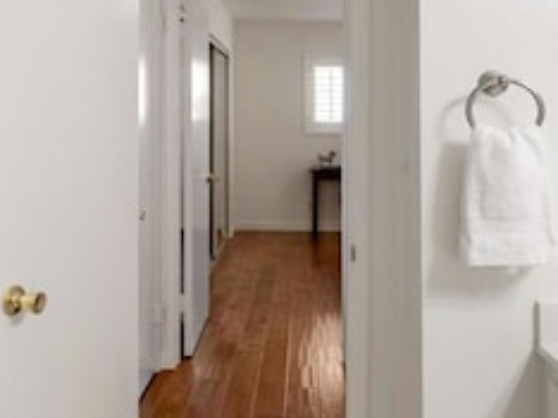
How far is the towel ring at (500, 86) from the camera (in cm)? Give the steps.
Edge pixels: (464, 102), (545, 102)
Real size ≈ 18.3 cm
Size in pixels = 545 − 464 = 81 px
Focal length ≈ 620 px
Depth = focal length × real size / size in pixels = 620 × 18.3 / 81 = 140.1 cm
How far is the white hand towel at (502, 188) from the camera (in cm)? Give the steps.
Edge pixels: (508, 126), (508, 269)
Real size ≈ 31.2 cm
Size in pixels = 269 − 126 = 143 px
Depth = focal length × real size / size in pixels = 620 × 31.2 / 143 = 135.3 cm
